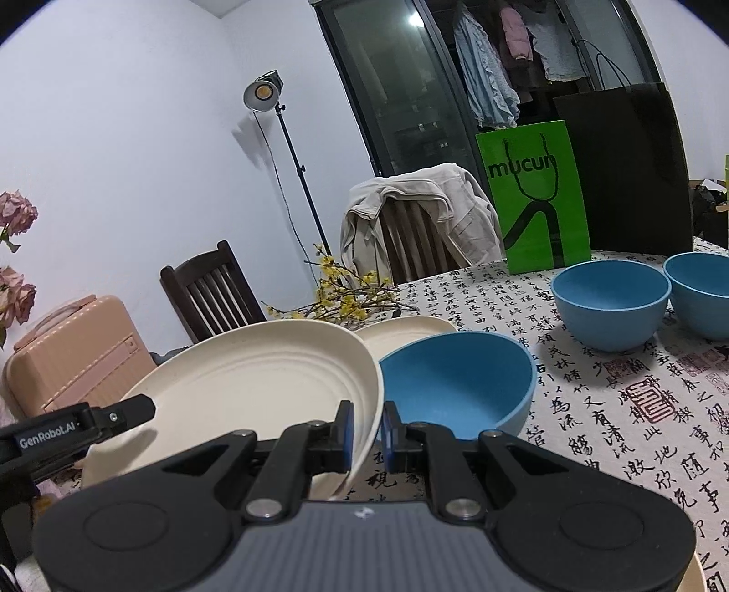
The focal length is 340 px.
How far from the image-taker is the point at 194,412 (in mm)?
199

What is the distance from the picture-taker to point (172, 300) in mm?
945

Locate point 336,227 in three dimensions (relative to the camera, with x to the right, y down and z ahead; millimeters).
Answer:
(-167, -573, 1859)

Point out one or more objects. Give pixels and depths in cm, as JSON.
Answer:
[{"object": "green bag", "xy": [533, 196], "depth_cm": 52.6}, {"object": "blue bowl", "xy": [460, 383], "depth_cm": 32.8}]

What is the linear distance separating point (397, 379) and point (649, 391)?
26.0 cm

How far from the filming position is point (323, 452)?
0.305 ft

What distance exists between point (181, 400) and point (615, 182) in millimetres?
747

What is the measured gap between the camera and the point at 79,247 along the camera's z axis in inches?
24.35

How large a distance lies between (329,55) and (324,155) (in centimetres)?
71.0

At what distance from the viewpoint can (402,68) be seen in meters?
1.66

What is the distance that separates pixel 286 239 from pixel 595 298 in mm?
1850

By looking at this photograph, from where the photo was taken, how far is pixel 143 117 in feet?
2.82

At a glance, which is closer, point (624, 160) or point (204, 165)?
point (624, 160)

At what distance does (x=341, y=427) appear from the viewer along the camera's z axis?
107mm

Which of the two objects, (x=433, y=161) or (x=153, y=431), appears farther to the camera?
(x=433, y=161)

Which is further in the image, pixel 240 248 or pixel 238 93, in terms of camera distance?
pixel 238 93

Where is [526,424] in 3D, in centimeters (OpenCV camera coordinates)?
(14.9, 8.8, 27.9)

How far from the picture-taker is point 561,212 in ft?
1.71
